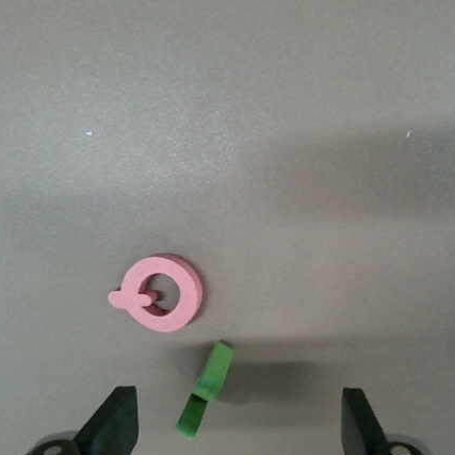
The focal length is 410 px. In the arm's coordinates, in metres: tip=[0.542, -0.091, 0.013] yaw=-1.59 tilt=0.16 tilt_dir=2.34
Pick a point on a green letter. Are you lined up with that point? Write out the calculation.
Green letter: at (206, 389)
Where the gripper would land: (246, 390)
Offset right in the picture ≈ -0.012 m
Offset up in the picture ≈ 0.014 m
Picture right, in the arm's axes = (cos(yaw), sin(yaw)) = (cos(-1.59), sin(-1.59)) = (-0.019, -1.000)
Picture up, in the arm's axes = (-sin(yaw), cos(yaw)) = (1.000, -0.019)
Move = offset right × picture right + offset up × picture up = -0.012 × (-0.019, -1.000) + 0.014 × (1.000, -0.019) = (0.014, 0.012) m
Goal = tip + move = (0.542, -0.091) + (0.014, 0.012) = (0.556, -0.079) m
Distance to move = √(0.014² + 0.012²) = 0.018 m
Lined up (within 0.02 m)? 0.018 < 0.02, so yes
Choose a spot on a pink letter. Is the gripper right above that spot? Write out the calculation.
Pink letter: at (164, 293)
Where the gripper would land: (246, 390)
Offset right in the picture ≈ -0.035 m
Offset up in the picture ≈ 0.045 m
Picture right, in the arm's axes = (cos(yaw), sin(yaw)) = (cos(-1.59), sin(-1.59)) = (-0.019, -1.000)
Picture up, in the arm's axes = (-sin(yaw), cos(yaw)) = (1.000, -0.019)
Move = offset right × picture right + offset up × picture up = -0.035 × (-0.019, -1.000) + 0.045 × (1.000, -0.019) = (0.046, 0.034) m
Goal = tip + move = (0.542, -0.091) + (0.046, 0.034) = (0.588, -0.057) m
Distance to move = √(0.046² + 0.034²) = 0.057 m
Lined up (within 0.02 m)? 0.057 ≥ 0.02, so no
